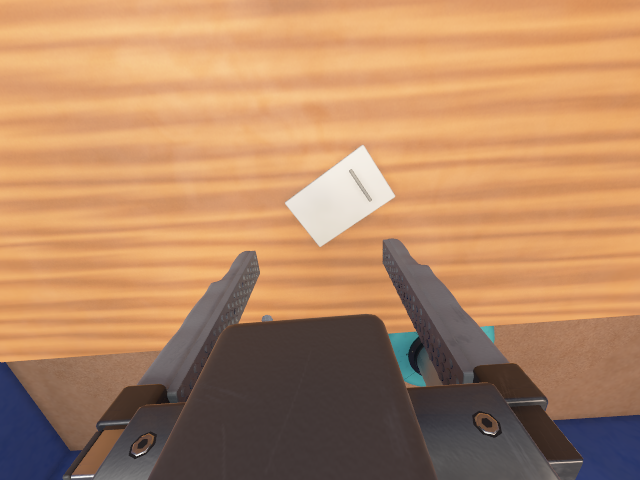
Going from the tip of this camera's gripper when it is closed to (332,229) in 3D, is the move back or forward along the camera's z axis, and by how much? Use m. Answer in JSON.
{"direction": "forward", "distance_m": 0.075}

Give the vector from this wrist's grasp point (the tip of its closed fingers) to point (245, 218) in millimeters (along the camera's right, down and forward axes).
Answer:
(-69, -31, 73)

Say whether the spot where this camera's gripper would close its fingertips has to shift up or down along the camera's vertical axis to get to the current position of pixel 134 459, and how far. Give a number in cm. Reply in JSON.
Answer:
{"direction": "down", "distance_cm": 3.1}

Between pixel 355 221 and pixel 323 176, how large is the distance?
51mm

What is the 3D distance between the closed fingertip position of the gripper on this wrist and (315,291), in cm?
11.3

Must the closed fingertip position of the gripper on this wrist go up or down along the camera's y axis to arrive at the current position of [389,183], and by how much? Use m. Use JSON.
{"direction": "up", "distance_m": 0.061}

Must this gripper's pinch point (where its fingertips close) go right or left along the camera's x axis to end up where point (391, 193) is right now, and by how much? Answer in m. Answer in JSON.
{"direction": "right", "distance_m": 0.064}

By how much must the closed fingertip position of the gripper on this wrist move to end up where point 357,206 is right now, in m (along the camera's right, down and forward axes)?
(0.034, -0.041, 0.066)

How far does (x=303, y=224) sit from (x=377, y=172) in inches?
3.17

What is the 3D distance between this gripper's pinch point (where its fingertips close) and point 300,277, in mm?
103

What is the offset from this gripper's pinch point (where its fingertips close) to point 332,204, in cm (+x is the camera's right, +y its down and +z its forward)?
(1.1, -4.3, 6.6)

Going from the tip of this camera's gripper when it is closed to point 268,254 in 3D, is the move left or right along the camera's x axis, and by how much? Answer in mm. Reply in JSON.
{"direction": "left", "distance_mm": 51}

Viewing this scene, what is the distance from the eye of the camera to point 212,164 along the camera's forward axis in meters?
0.223

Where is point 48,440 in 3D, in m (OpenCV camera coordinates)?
(-1.516, 1.120, 1.444)

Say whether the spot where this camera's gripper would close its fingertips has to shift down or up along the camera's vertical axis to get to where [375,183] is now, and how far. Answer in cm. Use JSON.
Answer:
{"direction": "up", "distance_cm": 6.0}

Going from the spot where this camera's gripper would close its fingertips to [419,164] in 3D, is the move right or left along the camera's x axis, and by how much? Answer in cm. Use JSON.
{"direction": "right", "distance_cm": 8.6}

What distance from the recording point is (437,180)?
9.03 inches

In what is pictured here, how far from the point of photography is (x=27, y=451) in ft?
4.410

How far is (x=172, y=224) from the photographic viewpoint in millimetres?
243

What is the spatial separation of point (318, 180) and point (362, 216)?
5.2 centimetres
